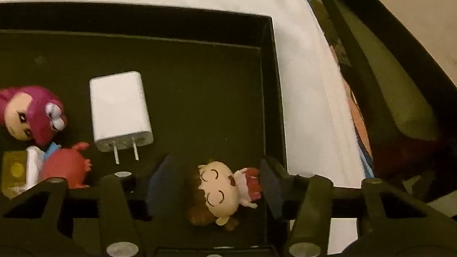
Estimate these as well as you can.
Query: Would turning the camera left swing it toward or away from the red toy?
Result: toward
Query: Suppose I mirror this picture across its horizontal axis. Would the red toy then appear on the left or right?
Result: left
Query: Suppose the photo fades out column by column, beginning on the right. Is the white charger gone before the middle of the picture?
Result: no
